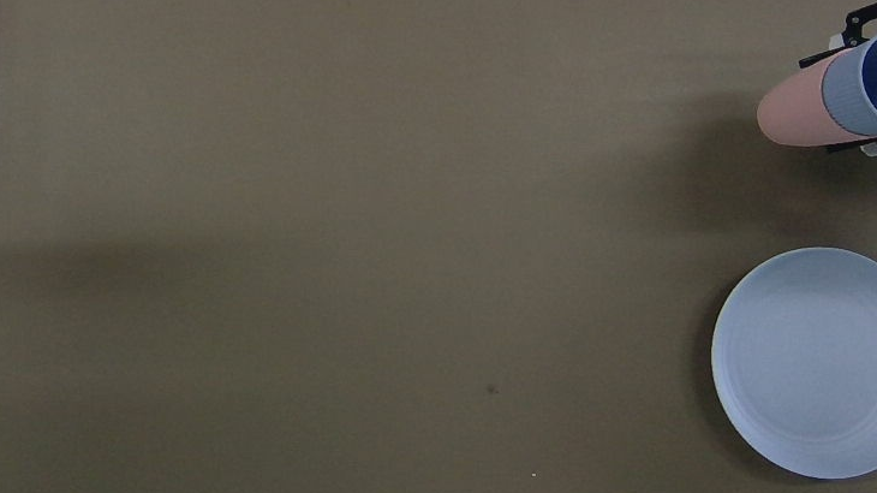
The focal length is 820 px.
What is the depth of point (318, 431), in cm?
83.4
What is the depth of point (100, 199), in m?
0.855
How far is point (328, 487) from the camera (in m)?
0.822
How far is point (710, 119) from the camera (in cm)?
86.7
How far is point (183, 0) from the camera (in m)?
0.885
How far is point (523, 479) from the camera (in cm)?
82.2
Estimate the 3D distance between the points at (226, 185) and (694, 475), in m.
0.554
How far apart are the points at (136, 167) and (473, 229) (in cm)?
35.8
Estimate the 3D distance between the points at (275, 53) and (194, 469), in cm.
43.5
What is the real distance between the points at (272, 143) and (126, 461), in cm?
35.3
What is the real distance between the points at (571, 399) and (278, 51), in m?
0.472
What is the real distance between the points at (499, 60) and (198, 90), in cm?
32.1
